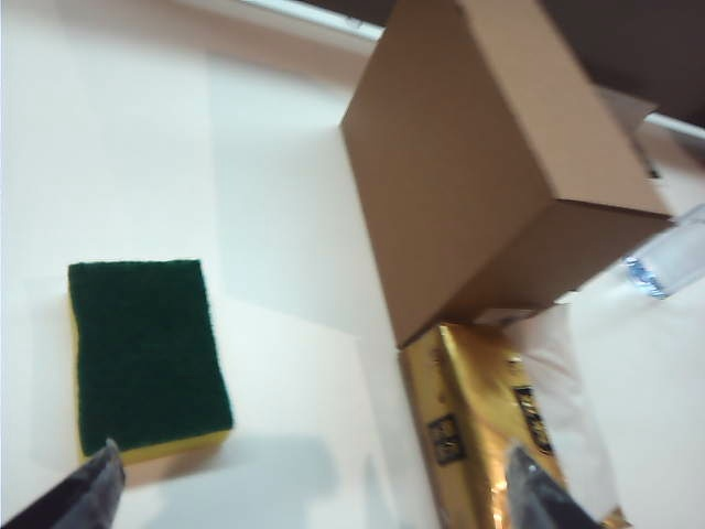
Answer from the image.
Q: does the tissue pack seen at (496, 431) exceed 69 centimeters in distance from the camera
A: No.
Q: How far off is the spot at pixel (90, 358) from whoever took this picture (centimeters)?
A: It's about 24.5 centimeters away.
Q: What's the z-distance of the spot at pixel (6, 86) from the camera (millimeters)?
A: Depth: 341 millimeters.
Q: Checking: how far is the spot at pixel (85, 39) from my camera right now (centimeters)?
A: It's 39.7 centimeters away.
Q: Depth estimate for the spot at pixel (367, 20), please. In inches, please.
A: The spot at pixel (367, 20) sits about 22.0 inches away.
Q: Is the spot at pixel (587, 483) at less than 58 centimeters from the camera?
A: Yes.
